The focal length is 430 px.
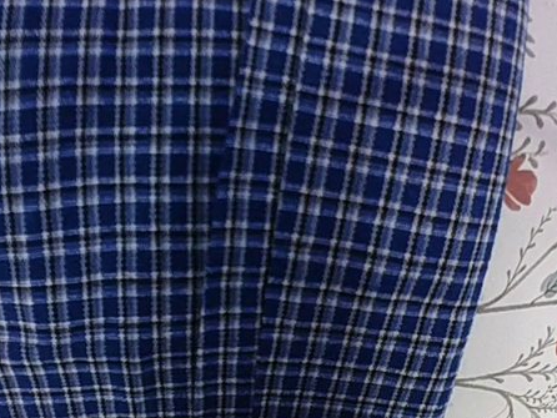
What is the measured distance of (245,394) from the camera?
90mm

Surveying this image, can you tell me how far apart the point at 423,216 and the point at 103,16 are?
0.237 ft

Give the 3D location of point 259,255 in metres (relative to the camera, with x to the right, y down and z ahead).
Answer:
(-0.004, 0.009, 0.083)

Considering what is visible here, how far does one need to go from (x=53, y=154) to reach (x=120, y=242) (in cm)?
2.2

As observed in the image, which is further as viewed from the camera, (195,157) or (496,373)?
(496,373)

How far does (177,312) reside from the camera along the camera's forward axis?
8.4cm

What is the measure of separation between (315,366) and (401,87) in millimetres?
61

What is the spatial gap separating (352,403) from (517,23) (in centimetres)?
9.2

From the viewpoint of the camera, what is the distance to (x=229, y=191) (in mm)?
80

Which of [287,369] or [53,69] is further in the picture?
[287,369]

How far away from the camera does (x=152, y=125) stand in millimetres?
75

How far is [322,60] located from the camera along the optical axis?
76 millimetres

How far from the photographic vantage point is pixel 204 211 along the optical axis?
0.081 meters

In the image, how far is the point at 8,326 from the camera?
7.5cm

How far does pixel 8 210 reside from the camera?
0.232ft

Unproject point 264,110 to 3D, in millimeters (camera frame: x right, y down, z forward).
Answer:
(-3, -18, 77)

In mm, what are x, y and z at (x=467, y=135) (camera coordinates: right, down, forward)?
(38, -15, 79)

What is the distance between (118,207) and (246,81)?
0.034m

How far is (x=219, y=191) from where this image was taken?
0.261 feet

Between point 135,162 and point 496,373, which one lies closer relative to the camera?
point 135,162

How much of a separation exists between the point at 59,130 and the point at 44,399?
0.060m
